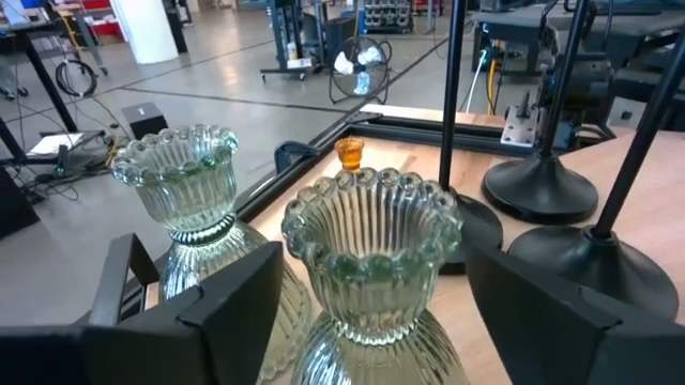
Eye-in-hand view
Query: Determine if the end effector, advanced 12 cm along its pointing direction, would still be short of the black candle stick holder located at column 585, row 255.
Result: no
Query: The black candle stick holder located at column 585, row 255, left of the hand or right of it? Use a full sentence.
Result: Relative to my fingers, the black candle stick holder located at column 585, row 255 is on my right.
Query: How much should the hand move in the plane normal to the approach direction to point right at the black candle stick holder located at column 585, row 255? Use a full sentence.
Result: To line the gripper up with the black candle stick holder located at column 585, row 255 in its own frame, it should move 11.3 cm right and 3.3 cm down.
